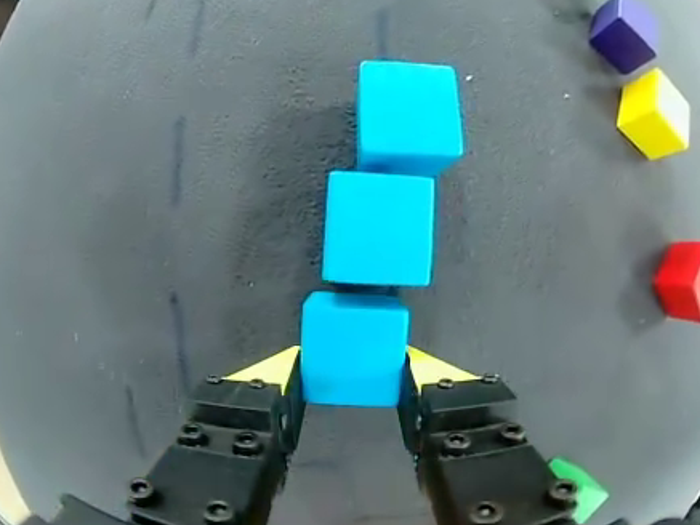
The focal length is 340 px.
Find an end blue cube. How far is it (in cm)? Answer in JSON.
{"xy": [351, 348], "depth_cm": 9.1}
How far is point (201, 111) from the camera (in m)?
0.120
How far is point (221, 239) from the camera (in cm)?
11.7
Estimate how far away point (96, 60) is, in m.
0.121
